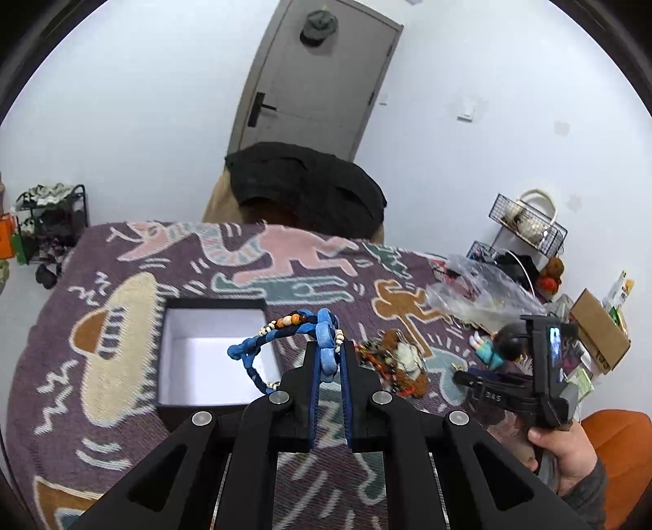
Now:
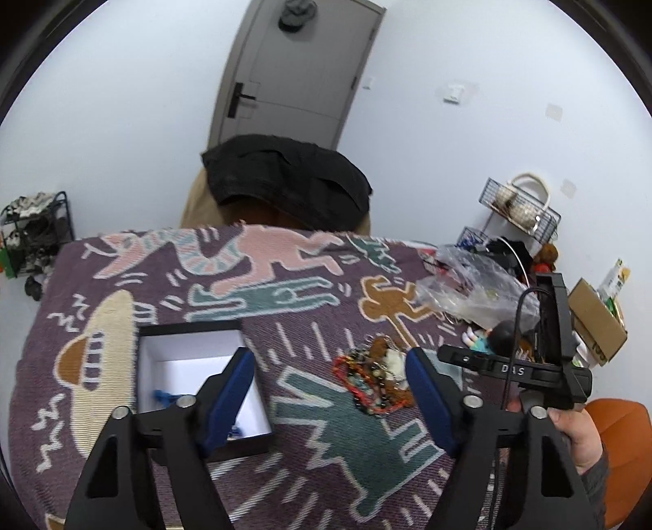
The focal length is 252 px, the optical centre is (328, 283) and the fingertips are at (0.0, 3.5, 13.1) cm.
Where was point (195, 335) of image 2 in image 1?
[221, 312]
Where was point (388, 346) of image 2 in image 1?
[399, 340]
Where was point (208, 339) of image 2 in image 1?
[233, 318]
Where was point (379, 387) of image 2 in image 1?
[390, 375]
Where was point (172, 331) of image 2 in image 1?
[199, 306]
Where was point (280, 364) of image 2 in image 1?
[296, 348]
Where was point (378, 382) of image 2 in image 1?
[389, 370]
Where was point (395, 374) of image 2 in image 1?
[405, 364]
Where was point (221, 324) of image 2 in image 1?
[247, 303]
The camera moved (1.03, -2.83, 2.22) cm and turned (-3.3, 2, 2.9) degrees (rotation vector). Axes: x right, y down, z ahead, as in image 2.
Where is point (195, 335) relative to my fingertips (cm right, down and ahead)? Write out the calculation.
Same point in image 1: (221, 312)
Lens distortion: too large to triangulate
Depth by eye ≈ 21.4 cm
Right of the camera ≈ -12.7 cm
Down from the camera ≈ 4.9 cm
From the fingertips = (right, down, depth) − fingertips = (-12.7, 4.9, 21.4) − (0.0, 3.5, 13.1) = (-12.7, 1.4, 8.3) cm
Between the fingers? no
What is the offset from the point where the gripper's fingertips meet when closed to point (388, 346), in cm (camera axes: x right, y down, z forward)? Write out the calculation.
Same point in image 1: (399, 340)
Lens distortion: small
Corrected for the turn = (399, 340) rotated by (3.3, -2, -2.9) degrees = (391, 321)
Shift in y = 321 − 346 = -25 px
Pixels from centre = 321 − 283 = 38 px
Depth = (focal length × move down − pixels from centre × move ahead) / shift = (252 × (-2.83) − 38 × 2.22) / (-25) = (-713.16 − 84.36) / (-25) = -797.52 / (-25) = 31.9 cm
Right of the camera ≈ 8.0 cm
Down from the camera ≈ 8.3 cm
From the fingertips = (right, down, depth) − fingertips = (8.0, 8.3, 31.9) − (0.0, 3.5, 13.1) = (8.0, 4.8, 18.8) cm
Between the fingers? no
